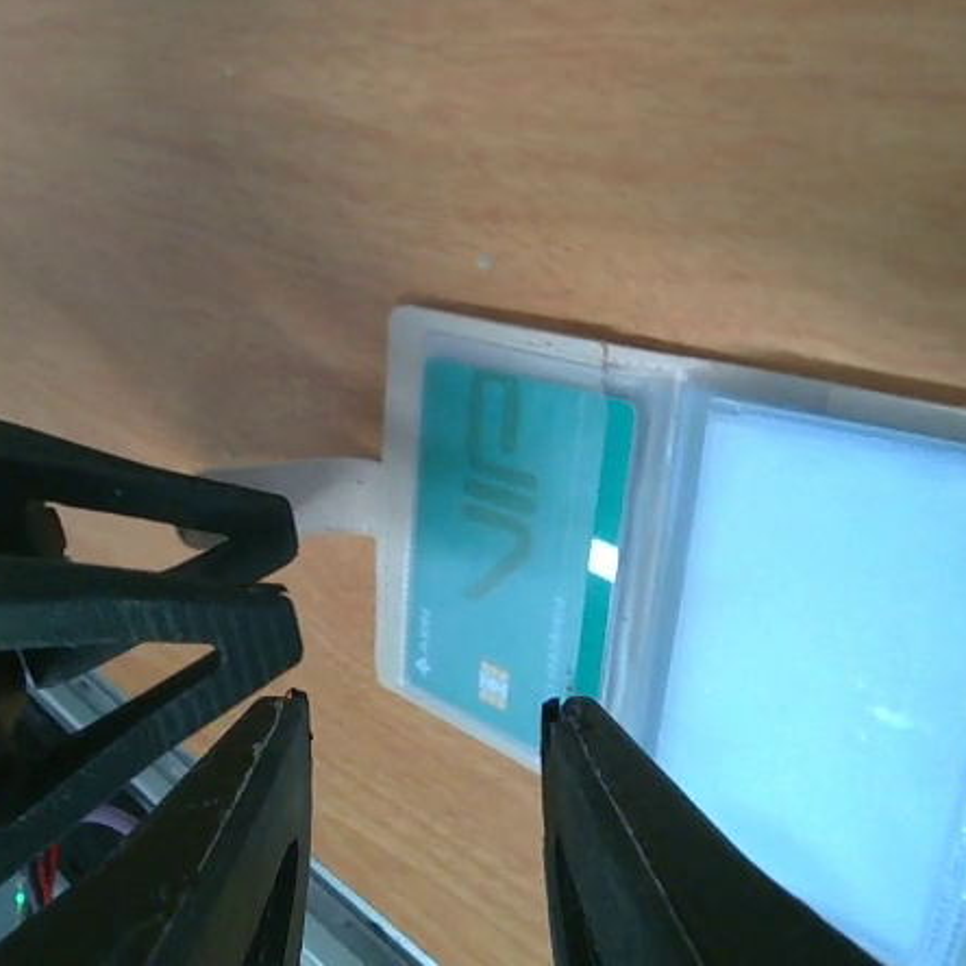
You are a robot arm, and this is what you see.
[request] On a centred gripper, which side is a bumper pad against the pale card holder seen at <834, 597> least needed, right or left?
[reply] Left
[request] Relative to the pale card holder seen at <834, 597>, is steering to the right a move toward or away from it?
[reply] Toward
